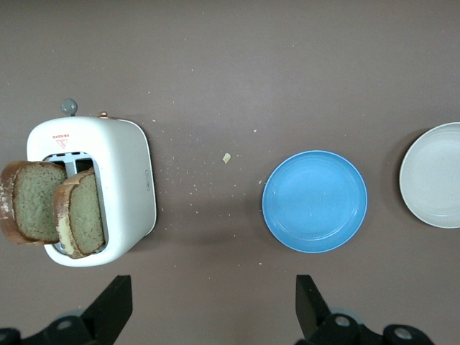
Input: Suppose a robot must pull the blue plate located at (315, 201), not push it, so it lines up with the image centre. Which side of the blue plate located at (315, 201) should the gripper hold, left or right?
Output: left
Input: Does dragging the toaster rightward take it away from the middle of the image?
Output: no
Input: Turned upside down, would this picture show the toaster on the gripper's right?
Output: yes
